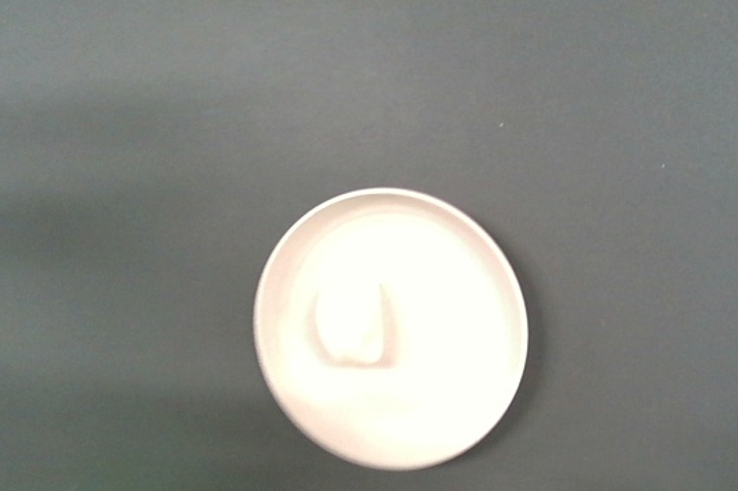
For the plate at [391, 325], the width is 0.196 metres.
In camera coordinates, the plate at [391, 325] has a depth of 0.390 metres.
